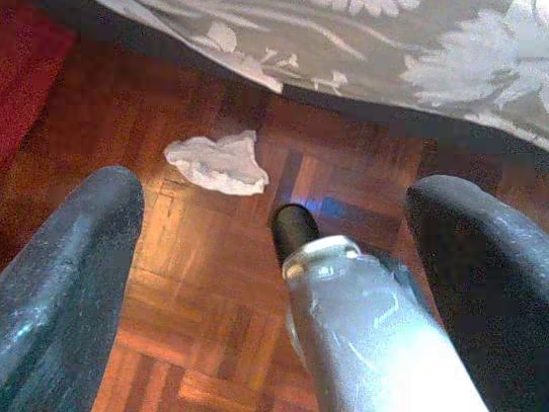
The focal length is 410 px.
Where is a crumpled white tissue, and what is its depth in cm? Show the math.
Position in the image: (219, 162)
Edge pixels: (213, 140), (219, 192)
Size in pixels = √((219 − 213)² + (192 − 140)²) = 52 px
Actual size ≈ 8.2 cm
Depth = focal length × actual size ÷ size in pixels = 410 × 8.2 ÷ 52 = 64.7 cm
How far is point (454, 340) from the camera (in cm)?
8.1
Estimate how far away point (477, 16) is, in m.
0.264
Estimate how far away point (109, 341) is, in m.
0.079
